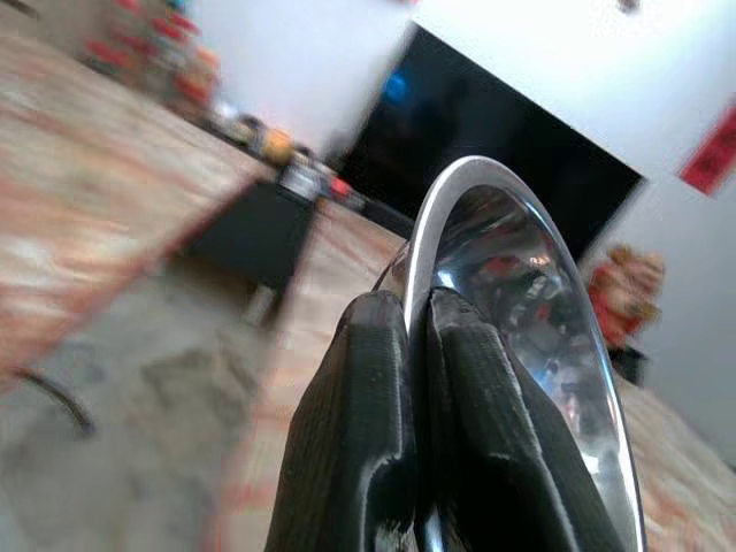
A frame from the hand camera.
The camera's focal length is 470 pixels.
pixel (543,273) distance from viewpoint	7.8 in
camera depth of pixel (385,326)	2.9 in
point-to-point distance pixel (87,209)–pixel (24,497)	29.5 in
